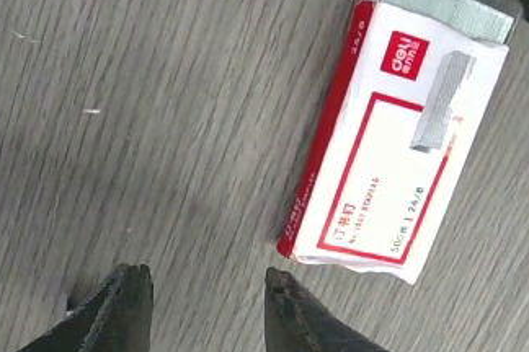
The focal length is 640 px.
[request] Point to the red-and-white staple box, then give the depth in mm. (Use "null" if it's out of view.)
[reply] <389, 176>, 164 mm
